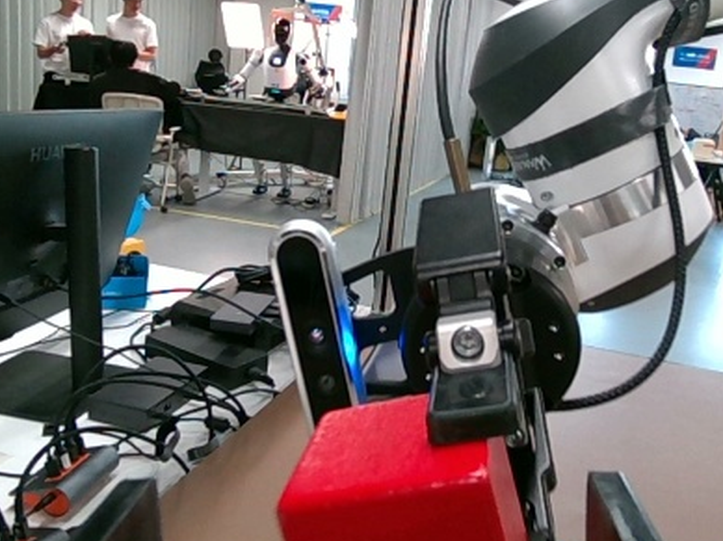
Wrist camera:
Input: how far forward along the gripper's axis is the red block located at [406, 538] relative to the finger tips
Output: 29 mm
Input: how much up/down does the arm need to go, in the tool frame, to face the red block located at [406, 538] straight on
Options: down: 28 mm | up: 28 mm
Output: down: 28 mm
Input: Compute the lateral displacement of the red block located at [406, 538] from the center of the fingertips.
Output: Right: 6 mm
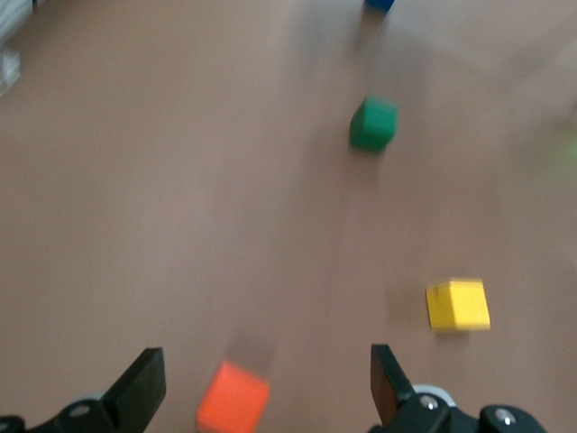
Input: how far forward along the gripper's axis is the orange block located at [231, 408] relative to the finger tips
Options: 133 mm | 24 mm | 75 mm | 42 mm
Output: 133 mm
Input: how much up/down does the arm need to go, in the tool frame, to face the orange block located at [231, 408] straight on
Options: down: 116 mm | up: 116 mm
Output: down: 116 mm
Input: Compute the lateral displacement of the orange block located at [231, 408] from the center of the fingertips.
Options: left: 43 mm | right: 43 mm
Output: left: 43 mm
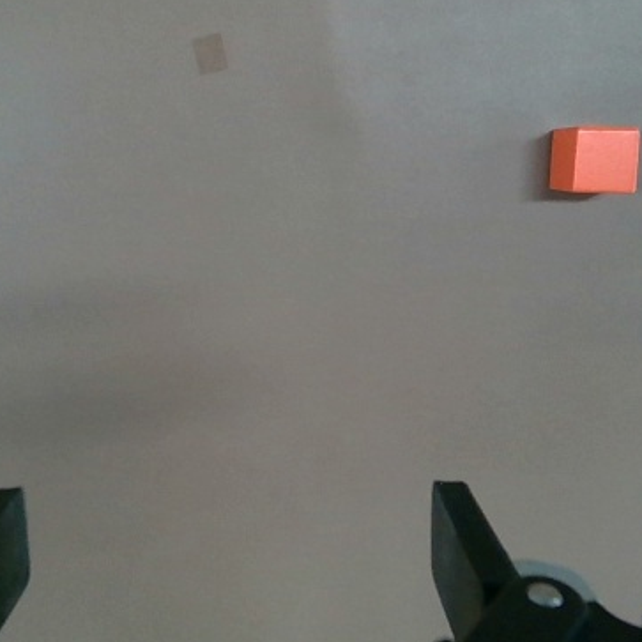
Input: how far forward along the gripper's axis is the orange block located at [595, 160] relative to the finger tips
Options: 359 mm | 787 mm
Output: 359 mm
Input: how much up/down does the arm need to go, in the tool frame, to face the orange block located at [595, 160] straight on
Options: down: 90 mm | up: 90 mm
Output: up: 90 mm
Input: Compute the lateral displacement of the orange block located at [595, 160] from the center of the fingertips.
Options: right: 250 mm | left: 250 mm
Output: right: 250 mm
